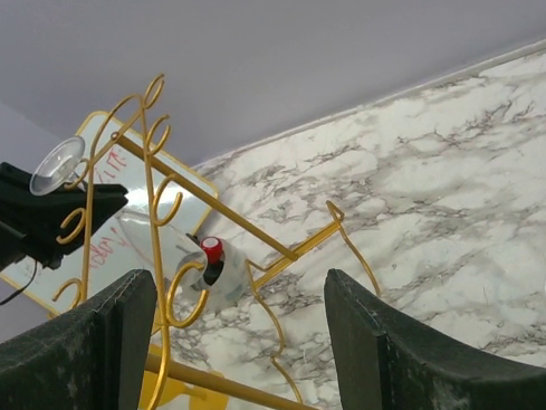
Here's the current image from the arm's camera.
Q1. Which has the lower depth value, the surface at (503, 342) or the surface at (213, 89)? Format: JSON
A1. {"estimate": "surface at (503, 342)"}

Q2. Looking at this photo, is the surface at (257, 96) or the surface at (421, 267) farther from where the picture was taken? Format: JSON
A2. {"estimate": "surface at (257, 96)"}

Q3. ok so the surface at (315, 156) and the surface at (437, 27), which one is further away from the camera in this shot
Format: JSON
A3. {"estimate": "surface at (315, 156)"}

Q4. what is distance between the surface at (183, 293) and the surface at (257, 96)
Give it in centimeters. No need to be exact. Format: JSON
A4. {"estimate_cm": 36}

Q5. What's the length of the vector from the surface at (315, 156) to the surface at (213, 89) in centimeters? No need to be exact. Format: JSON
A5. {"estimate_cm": 21}

